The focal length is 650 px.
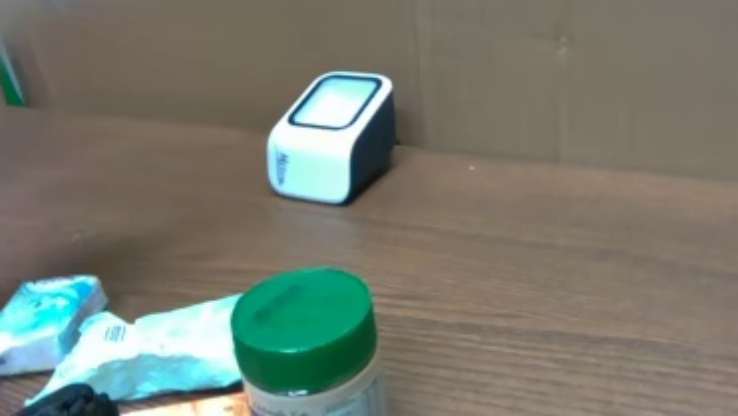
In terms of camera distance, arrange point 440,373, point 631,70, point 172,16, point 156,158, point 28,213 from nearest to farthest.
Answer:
1. point 440,373
2. point 631,70
3. point 28,213
4. point 156,158
5. point 172,16

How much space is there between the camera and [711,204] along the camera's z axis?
0.521 m

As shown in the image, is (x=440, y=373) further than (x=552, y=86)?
No

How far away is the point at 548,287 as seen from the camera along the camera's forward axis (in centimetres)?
44.2

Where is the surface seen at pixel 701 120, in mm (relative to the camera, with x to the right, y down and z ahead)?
(299, -78, 547)

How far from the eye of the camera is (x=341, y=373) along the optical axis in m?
0.292

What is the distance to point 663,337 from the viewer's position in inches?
14.98

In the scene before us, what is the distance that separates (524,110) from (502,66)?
0.049m

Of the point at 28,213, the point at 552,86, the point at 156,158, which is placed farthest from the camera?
the point at 156,158

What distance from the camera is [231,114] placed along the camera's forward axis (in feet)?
2.744

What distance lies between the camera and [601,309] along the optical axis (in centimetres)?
41.2

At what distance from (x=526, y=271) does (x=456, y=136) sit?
24.7 centimetres

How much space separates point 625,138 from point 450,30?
0.658 feet

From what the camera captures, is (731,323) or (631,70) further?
(631,70)

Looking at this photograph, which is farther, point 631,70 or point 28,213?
point 28,213

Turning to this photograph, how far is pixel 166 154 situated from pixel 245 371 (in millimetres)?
504

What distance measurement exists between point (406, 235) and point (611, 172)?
22.1cm

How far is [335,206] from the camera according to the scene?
593mm

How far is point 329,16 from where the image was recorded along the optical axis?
2.287 ft

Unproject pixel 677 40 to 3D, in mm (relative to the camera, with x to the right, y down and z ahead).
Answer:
(268, -145, 529)

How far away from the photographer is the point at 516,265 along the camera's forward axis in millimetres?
471

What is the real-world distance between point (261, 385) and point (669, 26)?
1.480 ft

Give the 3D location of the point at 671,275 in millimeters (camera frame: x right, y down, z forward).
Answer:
(215, 48, 437)
